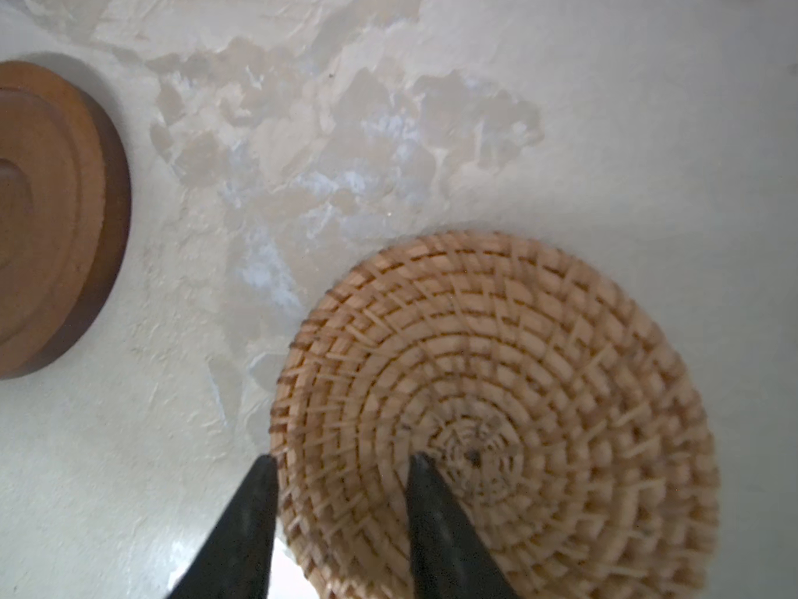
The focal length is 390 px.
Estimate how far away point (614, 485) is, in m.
0.092
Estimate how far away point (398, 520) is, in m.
0.102
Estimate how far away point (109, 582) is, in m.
0.124
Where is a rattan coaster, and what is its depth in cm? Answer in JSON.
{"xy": [515, 387], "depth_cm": 9.9}
